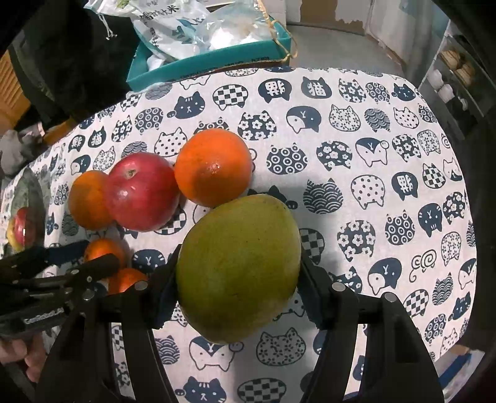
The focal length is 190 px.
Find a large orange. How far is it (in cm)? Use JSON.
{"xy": [212, 168], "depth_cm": 13.3}
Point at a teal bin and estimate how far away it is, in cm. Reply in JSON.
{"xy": [260, 50], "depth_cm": 28.9}
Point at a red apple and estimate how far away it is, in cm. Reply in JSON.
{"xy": [142, 192], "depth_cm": 13.1}
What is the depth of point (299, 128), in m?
0.189
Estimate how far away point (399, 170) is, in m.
0.156
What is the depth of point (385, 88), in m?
0.174
